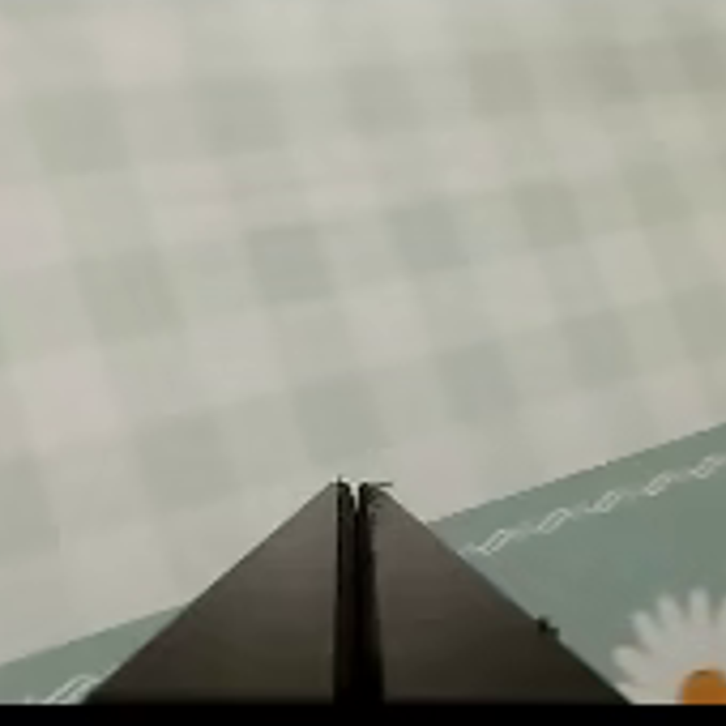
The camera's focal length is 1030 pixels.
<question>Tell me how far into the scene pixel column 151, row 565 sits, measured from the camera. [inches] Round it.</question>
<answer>approximately 17 in</answer>
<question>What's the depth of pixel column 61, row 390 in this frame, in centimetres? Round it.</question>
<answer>approximately 42 cm</answer>
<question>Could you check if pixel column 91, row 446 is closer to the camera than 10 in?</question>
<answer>nope</answer>
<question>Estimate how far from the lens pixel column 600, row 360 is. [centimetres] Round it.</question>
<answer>approximately 52 cm</answer>
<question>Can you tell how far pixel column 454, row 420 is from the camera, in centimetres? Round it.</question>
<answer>approximately 49 cm</answer>
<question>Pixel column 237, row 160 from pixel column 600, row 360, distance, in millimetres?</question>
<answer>approximately 208 mm</answer>
